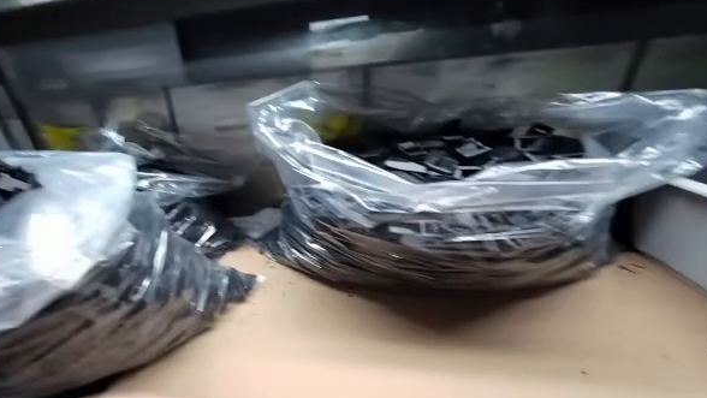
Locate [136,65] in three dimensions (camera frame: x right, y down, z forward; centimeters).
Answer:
(-32.4, -26.6, 57.3)

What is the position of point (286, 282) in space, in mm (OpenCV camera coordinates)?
(-72, 122, 410)

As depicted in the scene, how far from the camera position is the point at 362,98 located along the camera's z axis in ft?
1.74

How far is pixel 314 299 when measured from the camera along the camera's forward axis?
37.9 cm

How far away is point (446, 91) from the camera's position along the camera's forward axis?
0.53 metres

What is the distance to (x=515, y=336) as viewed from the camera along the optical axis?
0.34 metres

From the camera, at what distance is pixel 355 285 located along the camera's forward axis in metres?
0.41

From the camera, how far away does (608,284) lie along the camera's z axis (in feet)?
1.44

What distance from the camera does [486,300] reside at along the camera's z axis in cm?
39.6

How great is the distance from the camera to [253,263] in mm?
458

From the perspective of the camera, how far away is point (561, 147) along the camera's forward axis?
1.386ft

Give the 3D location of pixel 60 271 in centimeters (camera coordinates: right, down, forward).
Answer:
(-13.2, 4.1, 14.3)
